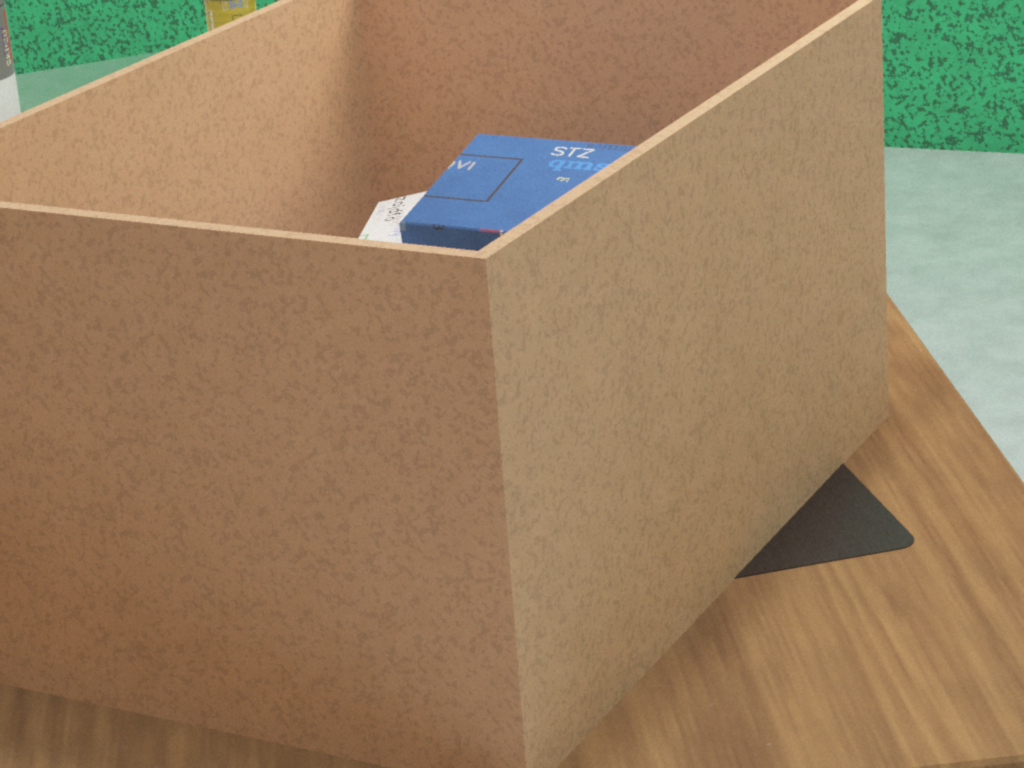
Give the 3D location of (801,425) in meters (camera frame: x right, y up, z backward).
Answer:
(0.136, -0.020, -1.189)

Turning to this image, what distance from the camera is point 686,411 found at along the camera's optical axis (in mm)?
1067

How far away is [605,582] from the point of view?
3.330 feet

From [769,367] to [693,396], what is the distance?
0.084 m

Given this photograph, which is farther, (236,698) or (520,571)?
(236,698)

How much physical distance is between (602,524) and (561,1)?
0.382 metres

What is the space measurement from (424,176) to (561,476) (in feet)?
1.430

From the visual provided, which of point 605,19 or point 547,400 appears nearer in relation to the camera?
point 547,400

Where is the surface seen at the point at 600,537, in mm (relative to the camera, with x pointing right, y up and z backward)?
(35, -61, -1006)

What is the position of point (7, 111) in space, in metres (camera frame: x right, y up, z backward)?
(-0.429, 0.232, -2.150)

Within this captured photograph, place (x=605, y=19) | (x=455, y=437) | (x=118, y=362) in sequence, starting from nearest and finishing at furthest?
(x=455, y=437)
(x=118, y=362)
(x=605, y=19)

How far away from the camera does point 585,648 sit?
3.298ft

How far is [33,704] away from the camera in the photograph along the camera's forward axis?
3.524 ft

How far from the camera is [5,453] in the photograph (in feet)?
3.418

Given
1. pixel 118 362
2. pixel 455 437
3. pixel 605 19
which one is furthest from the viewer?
pixel 605 19

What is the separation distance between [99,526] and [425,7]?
415 mm

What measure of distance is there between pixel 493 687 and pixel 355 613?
0.207 ft

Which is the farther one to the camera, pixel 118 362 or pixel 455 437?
pixel 118 362

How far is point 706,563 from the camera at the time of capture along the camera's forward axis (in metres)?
1.106

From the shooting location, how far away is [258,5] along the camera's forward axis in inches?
184.91

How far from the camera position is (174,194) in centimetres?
122.5

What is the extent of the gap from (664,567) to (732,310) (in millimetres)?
119

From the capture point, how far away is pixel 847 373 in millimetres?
1236
